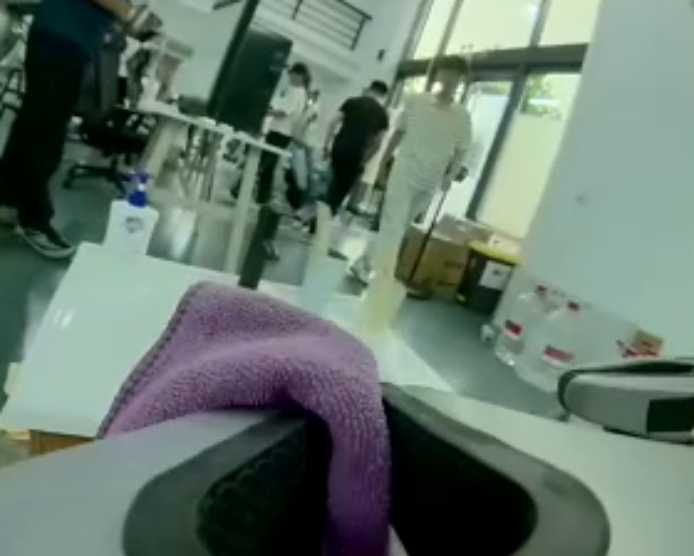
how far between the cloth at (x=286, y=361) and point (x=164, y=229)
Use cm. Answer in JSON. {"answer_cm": 260.1}
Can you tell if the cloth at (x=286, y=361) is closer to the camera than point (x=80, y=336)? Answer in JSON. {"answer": true}
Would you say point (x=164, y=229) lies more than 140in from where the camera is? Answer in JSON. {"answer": false}
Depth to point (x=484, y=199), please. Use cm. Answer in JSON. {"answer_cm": 382.3}
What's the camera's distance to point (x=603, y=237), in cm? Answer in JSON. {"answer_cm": 251.2}
